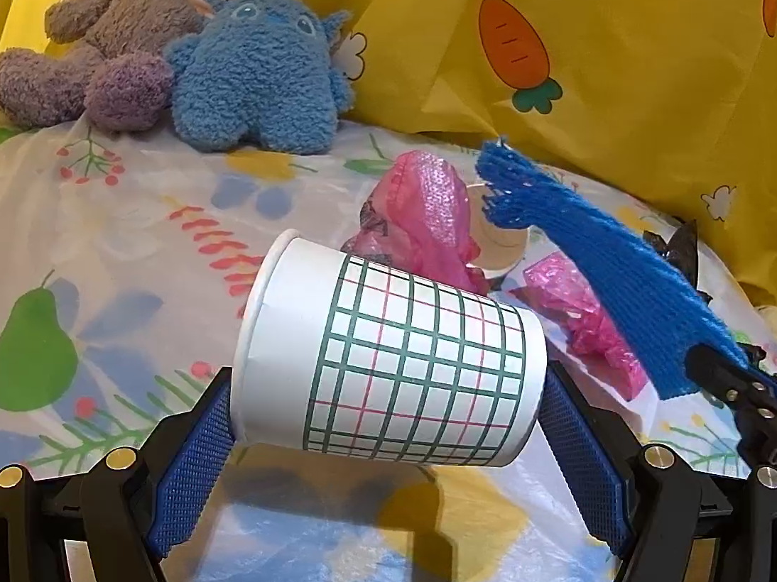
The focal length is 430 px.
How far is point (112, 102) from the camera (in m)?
0.311
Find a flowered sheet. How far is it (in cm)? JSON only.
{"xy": [34, 296], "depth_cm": 18.1}
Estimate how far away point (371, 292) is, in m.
0.106
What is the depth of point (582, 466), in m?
0.079
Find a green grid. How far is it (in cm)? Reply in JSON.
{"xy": [318, 436], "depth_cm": 9.9}
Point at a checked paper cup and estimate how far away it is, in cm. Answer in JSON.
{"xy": [358, 357], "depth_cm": 9.7}
